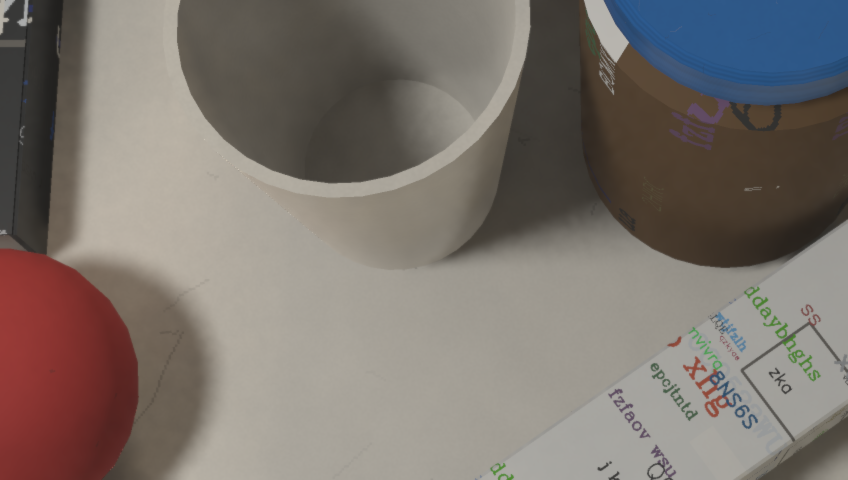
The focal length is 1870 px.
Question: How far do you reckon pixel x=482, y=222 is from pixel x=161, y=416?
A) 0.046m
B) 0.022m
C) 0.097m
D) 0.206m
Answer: C

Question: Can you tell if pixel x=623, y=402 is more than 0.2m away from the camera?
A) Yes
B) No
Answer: A

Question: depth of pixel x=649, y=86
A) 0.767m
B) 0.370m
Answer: B

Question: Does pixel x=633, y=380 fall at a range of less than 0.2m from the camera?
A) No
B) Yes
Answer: A

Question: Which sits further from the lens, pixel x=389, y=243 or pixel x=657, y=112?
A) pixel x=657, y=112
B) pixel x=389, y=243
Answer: B

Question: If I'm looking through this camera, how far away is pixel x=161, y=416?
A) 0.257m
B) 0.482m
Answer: B

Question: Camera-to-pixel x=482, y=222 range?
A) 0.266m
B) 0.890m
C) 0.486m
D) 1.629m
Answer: C

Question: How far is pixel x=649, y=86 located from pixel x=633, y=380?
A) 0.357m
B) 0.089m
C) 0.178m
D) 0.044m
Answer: B

